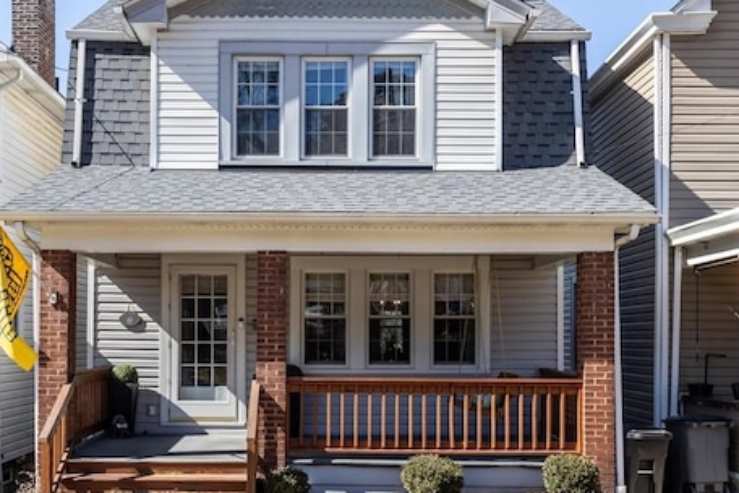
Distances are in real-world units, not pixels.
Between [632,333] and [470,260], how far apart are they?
303 cm

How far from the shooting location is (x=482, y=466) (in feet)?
32.7

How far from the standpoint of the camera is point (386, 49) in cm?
1158

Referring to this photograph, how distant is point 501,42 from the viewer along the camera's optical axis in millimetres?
11743

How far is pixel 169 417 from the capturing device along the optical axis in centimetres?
1203

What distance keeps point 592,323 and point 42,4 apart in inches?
393

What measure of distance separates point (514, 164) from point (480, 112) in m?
0.82

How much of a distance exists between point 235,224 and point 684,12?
6.86 metres

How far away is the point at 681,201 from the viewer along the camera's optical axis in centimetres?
1229

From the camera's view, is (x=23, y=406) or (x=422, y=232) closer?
(x=422, y=232)

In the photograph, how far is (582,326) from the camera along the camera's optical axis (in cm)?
1000

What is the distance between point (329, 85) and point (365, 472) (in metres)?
5.02

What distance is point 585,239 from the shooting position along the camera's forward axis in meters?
10.0

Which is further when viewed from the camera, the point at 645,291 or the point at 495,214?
the point at 645,291

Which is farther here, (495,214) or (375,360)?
(375,360)

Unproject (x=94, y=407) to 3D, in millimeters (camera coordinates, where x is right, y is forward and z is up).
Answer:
(-3461, 11003, -2032)

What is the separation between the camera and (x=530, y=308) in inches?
494

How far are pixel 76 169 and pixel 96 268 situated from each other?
1728mm

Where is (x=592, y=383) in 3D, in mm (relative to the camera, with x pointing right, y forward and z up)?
(2466, 9951, -1515)

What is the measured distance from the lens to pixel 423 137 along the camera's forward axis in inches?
457

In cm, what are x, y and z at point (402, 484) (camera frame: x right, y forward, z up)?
(36, 983, -262)
